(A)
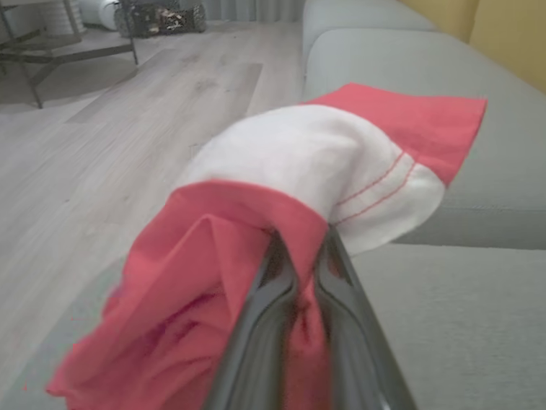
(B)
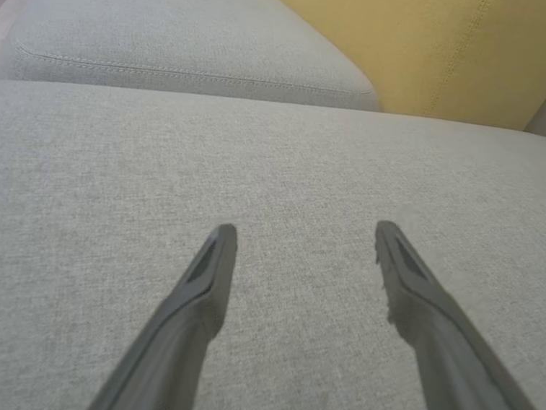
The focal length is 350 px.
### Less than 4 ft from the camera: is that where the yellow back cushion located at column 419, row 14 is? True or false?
True

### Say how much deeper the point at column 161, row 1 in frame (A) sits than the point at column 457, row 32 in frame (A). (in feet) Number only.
4.6

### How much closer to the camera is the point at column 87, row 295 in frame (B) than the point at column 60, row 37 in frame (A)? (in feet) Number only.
8.2

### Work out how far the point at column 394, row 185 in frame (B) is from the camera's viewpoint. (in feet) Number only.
0.8

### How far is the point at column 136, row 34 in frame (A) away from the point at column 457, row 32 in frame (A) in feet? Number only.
7.6

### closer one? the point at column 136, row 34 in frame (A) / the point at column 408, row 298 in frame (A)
point at column 408, row 298 in frame (A)

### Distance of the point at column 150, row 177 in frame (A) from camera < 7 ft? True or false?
True

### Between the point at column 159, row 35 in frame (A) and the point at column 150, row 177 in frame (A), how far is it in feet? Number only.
6.9

